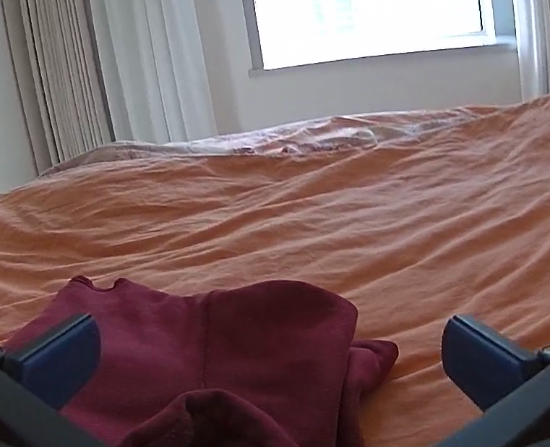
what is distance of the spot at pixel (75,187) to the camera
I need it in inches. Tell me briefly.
The distance from the camera to the spot at pixel (75,187) is 30.1 in.
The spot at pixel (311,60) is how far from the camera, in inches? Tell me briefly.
The spot at pixel (311,60) lies at roughly 106.7 in from the camera.
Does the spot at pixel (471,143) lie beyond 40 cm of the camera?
Yes.
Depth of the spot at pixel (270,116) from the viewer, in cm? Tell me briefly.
The camera is separated from the spot at pixel (270,116) by 283.0 cm.
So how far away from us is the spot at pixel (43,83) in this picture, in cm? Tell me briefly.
The spot at pixel (43,83) is at a depth of 276.6 cm.
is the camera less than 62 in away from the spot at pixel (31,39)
No.
